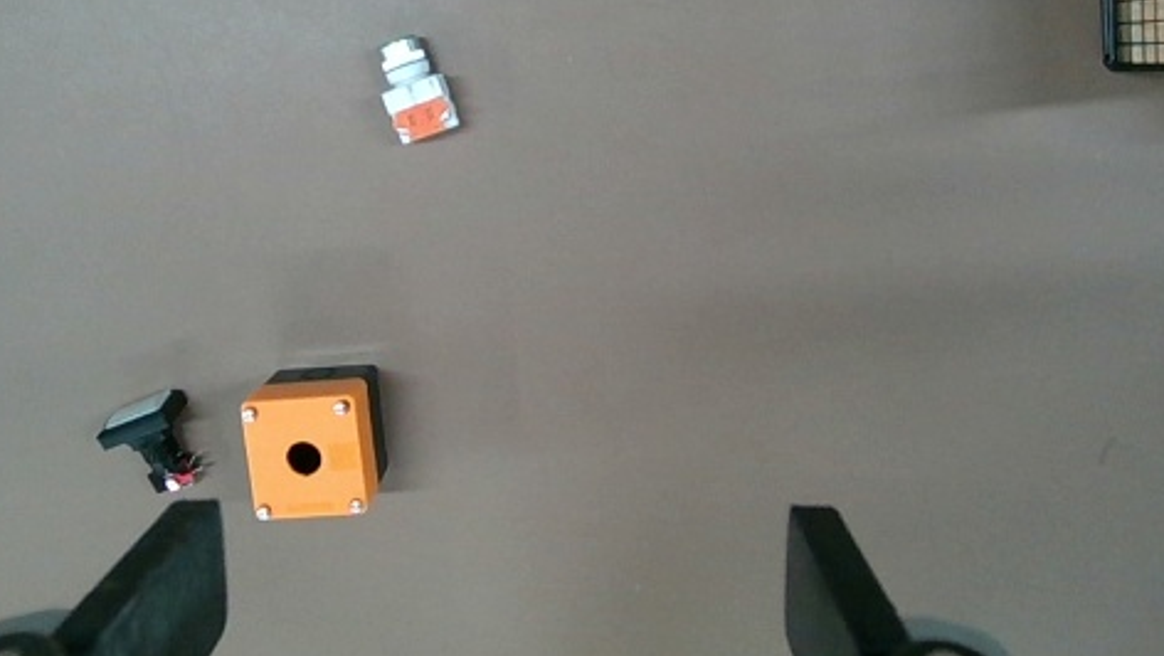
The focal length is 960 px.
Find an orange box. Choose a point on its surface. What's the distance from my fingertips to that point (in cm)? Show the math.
Where the fingertips would meet: at (505, 559), depth ≈ 16.4 cm
Orange box: at (314, 422), depth ≈ 58.4 cm
Ahead = object depth - fingertip depth = 58.4 - 16.4 = 42.0 cm
Right of the fingertips ≈ -14.3 cm
Down from the fingertips ≈ 7.5 cm
Distance = √(ahead² + right² + down²) = √(42.0² + (-14.3)² + 7.5²) = 45.0 cm
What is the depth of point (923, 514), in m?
0.65
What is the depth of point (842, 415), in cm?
63.9
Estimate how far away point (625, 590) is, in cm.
66.0
